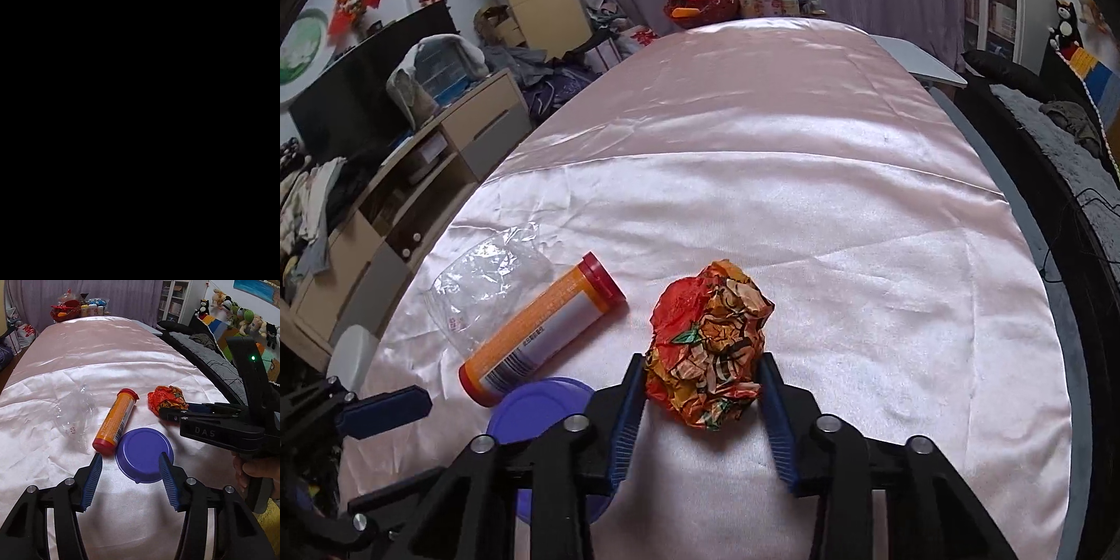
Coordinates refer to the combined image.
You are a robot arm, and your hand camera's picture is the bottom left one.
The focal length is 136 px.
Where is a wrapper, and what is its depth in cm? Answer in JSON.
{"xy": [166, 400], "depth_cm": 18.8}
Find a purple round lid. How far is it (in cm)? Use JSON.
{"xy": [142, 454], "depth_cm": 15.3}
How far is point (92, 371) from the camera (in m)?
0.257
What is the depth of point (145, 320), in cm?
181.4
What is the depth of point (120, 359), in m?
0.301
